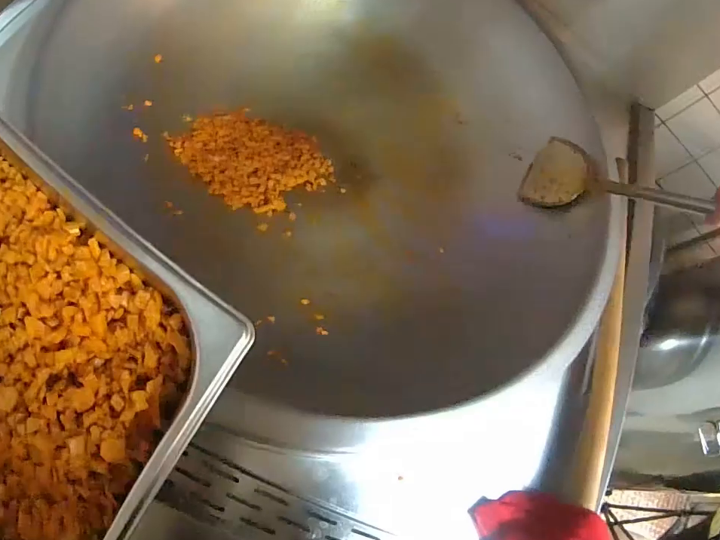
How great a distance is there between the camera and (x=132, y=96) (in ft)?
1.88

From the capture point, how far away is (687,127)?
91.3cm

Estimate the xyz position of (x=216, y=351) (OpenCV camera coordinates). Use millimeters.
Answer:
(-82, 45, 251)

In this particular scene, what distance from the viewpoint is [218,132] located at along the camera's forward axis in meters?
0.68

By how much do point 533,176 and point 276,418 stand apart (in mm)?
567

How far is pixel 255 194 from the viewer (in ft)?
2.32

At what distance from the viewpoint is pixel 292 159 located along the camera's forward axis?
751 millimetres

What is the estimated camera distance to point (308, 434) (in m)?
0.48

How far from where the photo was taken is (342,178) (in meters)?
0.79

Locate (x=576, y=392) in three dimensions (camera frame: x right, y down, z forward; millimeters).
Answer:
(305, 174, 588)

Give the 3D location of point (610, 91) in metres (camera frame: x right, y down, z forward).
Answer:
(0.555, -0.408, 0.874)

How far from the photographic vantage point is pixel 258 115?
2.504 ft

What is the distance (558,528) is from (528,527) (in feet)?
0.13

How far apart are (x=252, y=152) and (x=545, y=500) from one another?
2.134 feet

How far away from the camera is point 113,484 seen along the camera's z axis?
242mm
